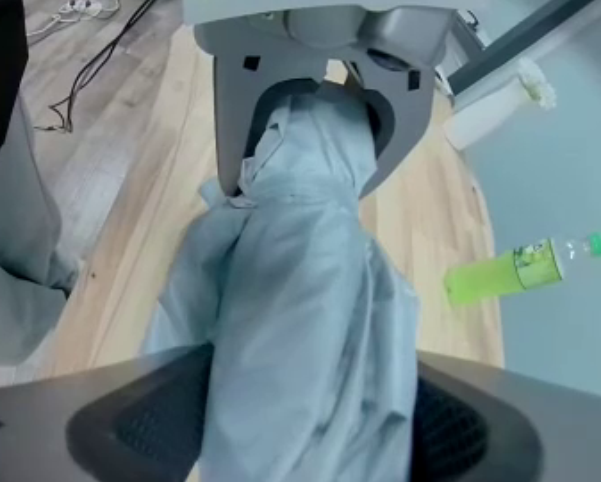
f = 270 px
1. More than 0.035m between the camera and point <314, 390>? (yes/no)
yes
